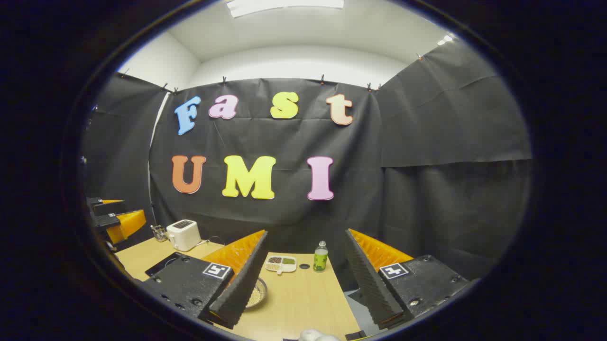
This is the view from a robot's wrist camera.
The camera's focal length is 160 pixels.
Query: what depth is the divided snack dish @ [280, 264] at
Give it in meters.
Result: 0.652
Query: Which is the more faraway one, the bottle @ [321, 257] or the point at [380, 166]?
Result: point at [380, 166]
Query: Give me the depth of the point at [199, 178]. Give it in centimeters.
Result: 85.2
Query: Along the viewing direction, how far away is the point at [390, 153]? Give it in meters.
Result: 0.872
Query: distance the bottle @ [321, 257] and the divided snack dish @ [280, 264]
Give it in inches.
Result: 9.1
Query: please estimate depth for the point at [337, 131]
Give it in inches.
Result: 39.3
